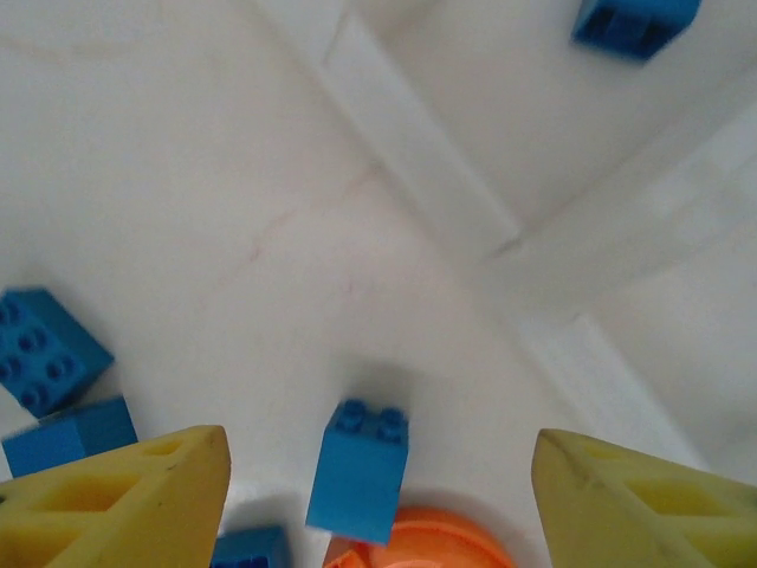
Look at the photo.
Which is horizontally closer to the image's right edge, the blue brick at [633, 24] or the small blue block at [357, 475]?
Answer: the blue brick
Tallying items from right to left across the image, does the blue brick at [633, 24] get tallied before the small blue block at [357, 475]?
Answer: yes
